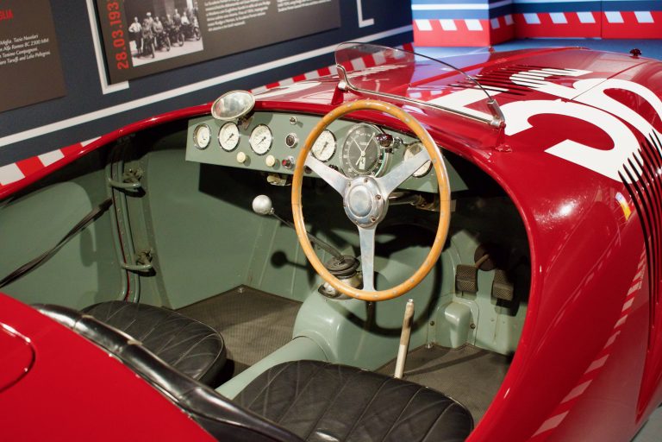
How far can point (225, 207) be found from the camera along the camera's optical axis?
3340mm

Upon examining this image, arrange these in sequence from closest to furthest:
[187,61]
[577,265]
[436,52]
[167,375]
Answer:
[167,375], [577,265], [187,61], [436,52]

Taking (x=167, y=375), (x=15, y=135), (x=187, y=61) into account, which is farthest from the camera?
(x=187, y=61)

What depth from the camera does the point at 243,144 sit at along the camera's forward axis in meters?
2.71

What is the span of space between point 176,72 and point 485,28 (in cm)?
482

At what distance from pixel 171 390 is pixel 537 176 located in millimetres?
1114

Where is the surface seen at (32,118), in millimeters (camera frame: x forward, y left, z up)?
(4707, 1936, 662)

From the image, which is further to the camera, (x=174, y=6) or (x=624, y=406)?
(x=174, y=6)

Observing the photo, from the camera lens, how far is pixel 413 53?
2.36 meters

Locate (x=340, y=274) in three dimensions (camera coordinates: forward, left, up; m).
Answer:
(2.56, -0.03, -0.19)

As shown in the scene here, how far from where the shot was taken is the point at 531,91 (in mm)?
2539

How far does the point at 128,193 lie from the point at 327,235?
2.90 ft

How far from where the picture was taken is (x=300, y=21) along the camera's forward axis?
6.34m

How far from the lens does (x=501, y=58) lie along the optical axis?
3.22 metres

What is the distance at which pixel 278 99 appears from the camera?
106 inches

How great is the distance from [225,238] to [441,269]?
1.05 m

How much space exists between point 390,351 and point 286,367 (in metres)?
0.65

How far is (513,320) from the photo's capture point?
2.83 meters

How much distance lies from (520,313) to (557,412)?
1.09m

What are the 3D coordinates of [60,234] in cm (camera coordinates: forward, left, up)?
(278, 104, -5)

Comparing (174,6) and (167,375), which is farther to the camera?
(174,6)

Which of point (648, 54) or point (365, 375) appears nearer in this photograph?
point (365, 375)

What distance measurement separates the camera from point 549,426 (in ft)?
5.68
